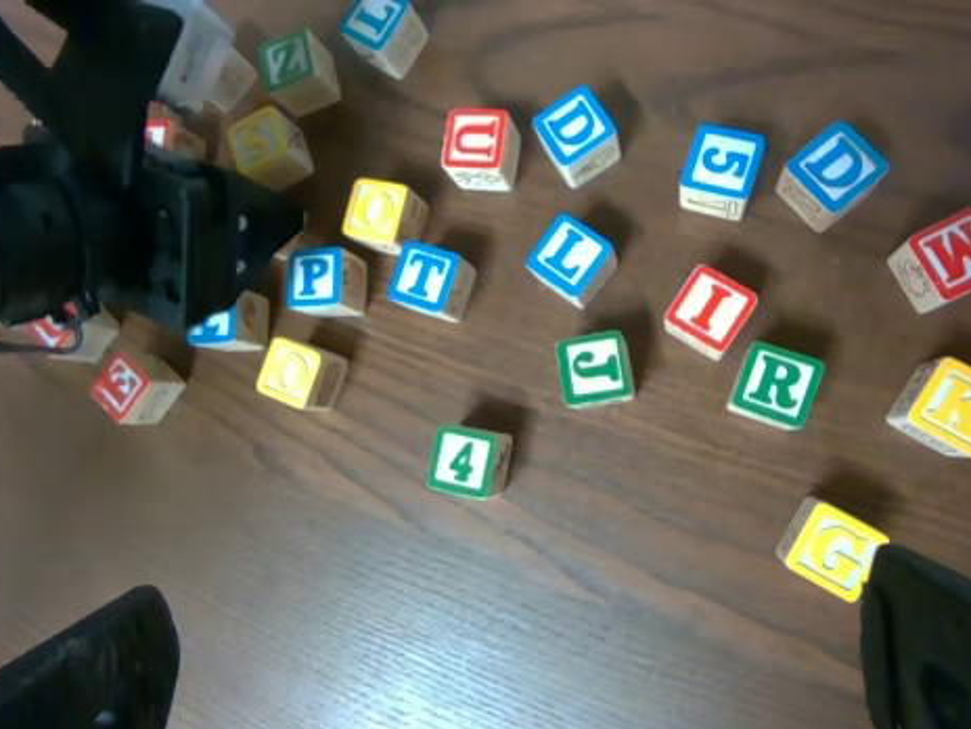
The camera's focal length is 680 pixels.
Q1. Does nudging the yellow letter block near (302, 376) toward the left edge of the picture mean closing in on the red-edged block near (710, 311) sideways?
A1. no

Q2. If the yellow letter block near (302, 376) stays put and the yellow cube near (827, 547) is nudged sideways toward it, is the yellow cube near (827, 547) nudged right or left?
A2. left

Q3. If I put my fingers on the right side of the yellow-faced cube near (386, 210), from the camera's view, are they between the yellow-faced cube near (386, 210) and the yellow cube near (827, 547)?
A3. yes

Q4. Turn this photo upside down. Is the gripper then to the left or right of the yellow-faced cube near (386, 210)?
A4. left

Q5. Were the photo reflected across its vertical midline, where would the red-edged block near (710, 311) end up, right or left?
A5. left

